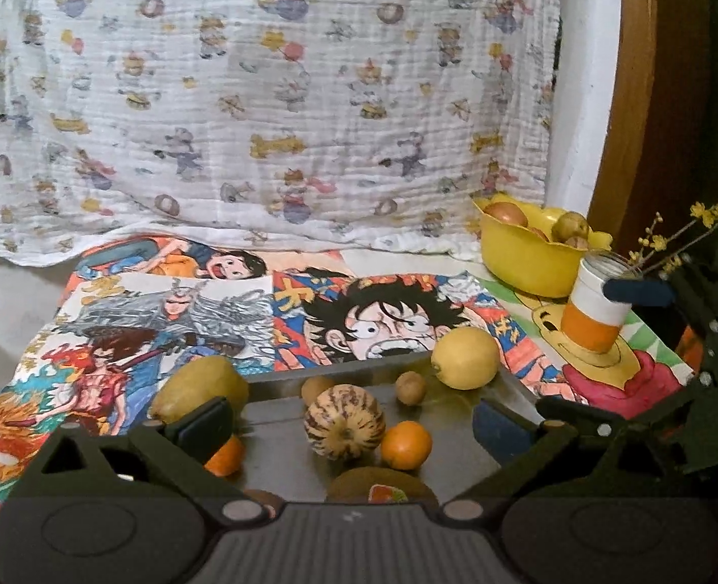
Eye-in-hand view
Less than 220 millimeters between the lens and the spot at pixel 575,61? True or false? False.
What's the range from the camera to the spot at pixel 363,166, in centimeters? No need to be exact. About 50 centimeters.
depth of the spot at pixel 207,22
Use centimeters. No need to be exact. Looks like 36 centimeters.
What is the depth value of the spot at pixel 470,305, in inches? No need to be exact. It's 18 inches away.
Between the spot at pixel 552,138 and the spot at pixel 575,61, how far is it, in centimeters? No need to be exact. roughly 16 centimeters
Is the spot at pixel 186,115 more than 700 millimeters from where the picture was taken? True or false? False.
